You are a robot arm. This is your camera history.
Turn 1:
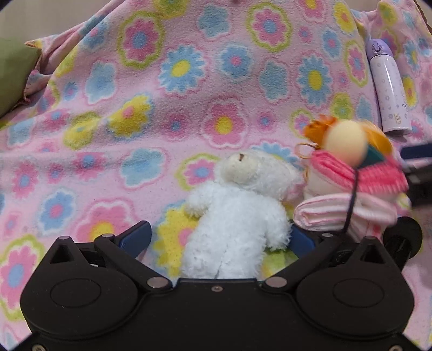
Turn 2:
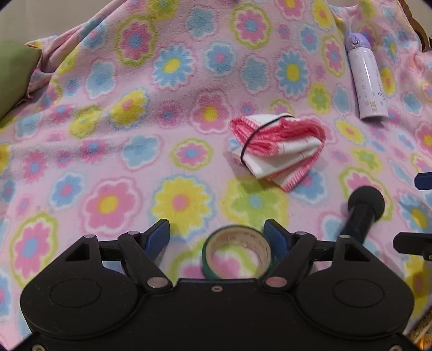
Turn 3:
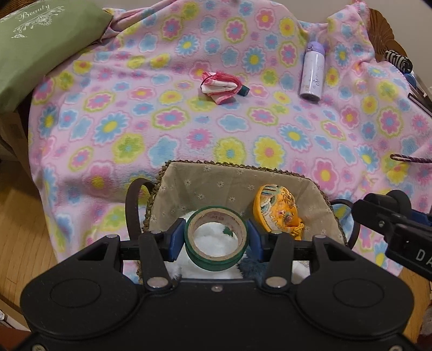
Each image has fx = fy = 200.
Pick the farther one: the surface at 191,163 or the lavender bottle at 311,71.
The lavender bottle at 311,71 is the more distant one.
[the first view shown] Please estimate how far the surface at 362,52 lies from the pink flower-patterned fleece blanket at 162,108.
About 35.1 cm apart.
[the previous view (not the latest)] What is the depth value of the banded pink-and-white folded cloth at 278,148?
Maybe 15.1 cm.
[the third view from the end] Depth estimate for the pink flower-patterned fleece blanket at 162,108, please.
21.5 cm.
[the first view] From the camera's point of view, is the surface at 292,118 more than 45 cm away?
no
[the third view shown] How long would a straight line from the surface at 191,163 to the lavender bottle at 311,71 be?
45.2 cm or so.
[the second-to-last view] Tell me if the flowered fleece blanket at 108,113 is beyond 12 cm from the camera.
yes
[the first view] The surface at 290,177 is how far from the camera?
The camera is 13.8 cm from the surface at 290,177.
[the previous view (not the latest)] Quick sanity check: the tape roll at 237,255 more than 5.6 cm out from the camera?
yes
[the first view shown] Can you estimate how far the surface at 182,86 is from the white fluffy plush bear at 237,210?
Around 16.9 cm, point to point.
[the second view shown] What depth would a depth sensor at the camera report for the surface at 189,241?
Close to 14.3 cm.
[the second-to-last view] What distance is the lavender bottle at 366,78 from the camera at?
26.7 cm or so.
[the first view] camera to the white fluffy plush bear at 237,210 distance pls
12.0 cm or so.
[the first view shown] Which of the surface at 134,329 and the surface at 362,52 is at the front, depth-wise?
The surface at 134,329 is in front.
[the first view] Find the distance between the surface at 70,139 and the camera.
19.1 cm.
